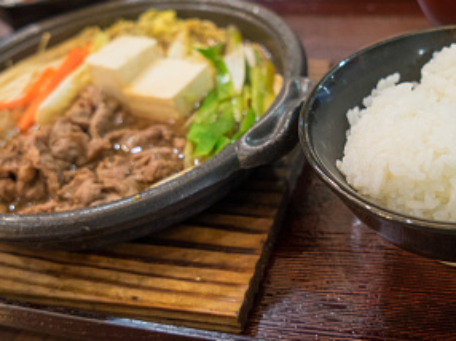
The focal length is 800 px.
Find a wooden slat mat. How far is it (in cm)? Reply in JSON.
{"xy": [125, 271], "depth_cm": 28.8}
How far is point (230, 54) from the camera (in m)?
0.375
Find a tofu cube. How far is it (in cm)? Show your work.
Pixel: (169, 88)
Opposite edges: (128, 104), (212, 72)
Apparent size = sqrt((212 - 128)**2 + (104 - 72)**2) = 90 px
Actual size ~ 3.9 cm
Distance = focal length * actual size / apparent size = 800 * 3.9 / 90 = 34.7 cm
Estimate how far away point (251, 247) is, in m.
0.285
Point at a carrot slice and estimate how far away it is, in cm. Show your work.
Pixel: (53, 83)
Opposite edges: (19, 128), (85, 47)
Apparent size = sqrt((85 - 19)**2 + (128 - 47)**2) = 104 px
Actual size ~ 5.0 cm
Distance = focal length * actual size / apparent size = 800 * 5.0 / 104 = 38.5 cm
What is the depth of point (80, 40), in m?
0.399
